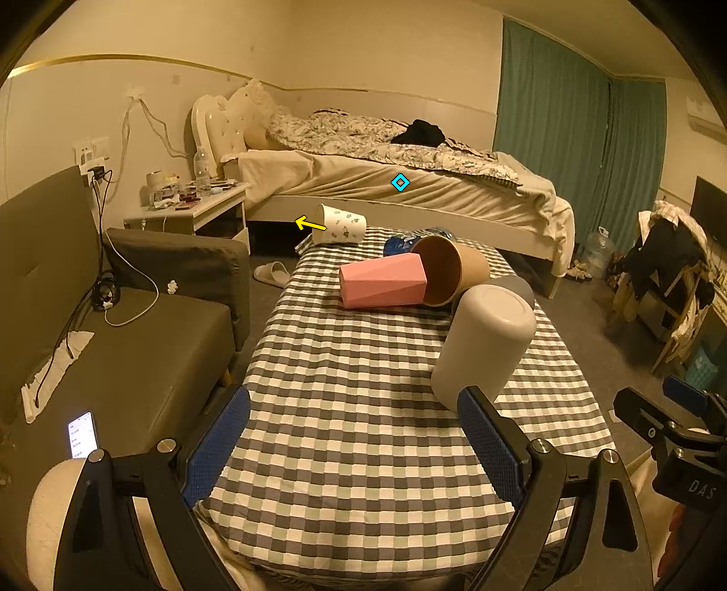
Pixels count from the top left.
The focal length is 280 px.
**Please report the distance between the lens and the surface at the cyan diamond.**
1.200 m

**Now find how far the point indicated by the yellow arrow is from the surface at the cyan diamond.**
0.540 m

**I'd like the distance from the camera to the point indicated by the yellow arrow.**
1.328 m

